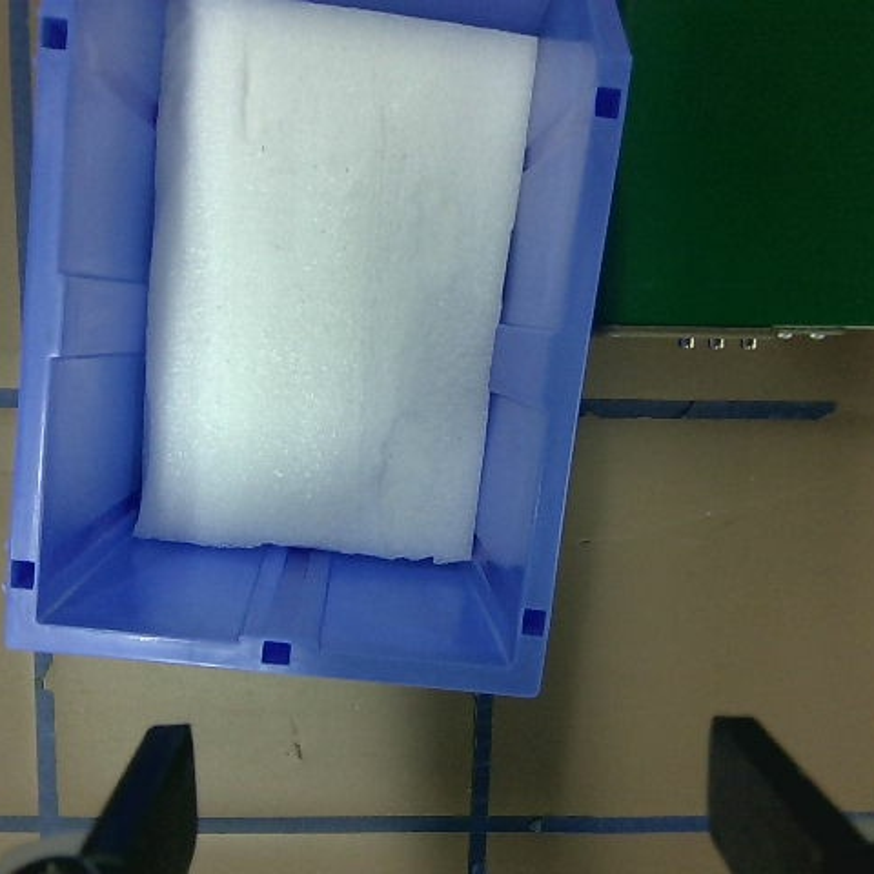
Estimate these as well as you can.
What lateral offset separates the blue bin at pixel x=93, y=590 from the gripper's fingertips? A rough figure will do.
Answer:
I'd say 13cm left.
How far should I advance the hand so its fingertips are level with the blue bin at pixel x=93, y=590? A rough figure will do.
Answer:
18cm more.
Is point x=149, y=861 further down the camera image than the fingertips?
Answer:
Yes.
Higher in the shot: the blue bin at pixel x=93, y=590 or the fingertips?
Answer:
In the shot, the blue bin at pixel x=93, y=590 appears higher than the fingertips.
